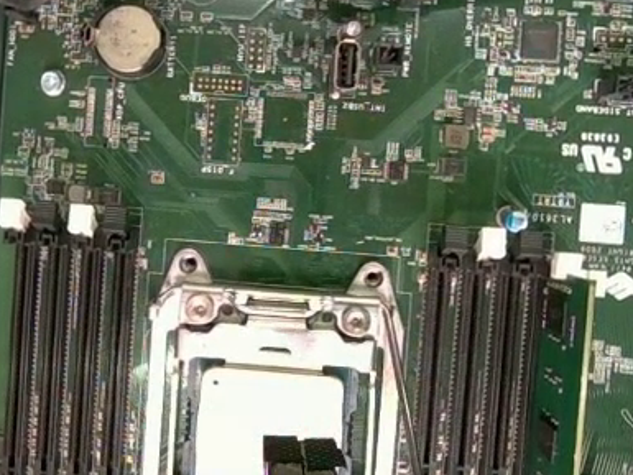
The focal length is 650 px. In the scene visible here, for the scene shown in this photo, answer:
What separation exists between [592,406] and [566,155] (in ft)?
0.248

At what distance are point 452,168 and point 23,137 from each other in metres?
0.131

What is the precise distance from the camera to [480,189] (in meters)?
0.200

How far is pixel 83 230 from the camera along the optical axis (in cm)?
17.7

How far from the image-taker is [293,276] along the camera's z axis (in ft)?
0.653

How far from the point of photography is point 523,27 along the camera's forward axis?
7.73 inches

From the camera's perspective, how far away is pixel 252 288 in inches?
7.63

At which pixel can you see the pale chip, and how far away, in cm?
(260,410), 19.3 cm

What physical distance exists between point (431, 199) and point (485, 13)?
5.8 cm

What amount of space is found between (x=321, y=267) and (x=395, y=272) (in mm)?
22

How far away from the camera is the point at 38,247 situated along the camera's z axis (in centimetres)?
19.0

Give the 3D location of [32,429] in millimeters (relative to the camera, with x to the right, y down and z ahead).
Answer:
(-88, 60, 198)

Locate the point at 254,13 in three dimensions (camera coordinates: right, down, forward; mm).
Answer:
(-19, -68, 192)

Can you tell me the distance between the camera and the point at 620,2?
0.197m

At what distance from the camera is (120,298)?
195mm
